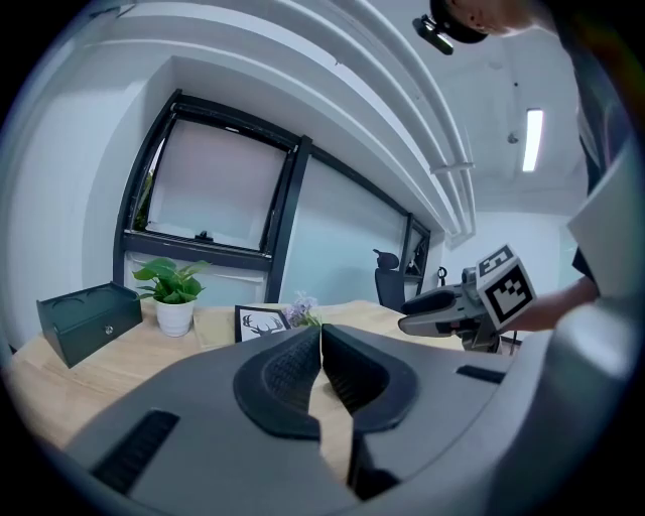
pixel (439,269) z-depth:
2110mm
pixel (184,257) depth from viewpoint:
637mm
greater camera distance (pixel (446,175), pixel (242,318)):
pixel (446,175)
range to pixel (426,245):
2494mm
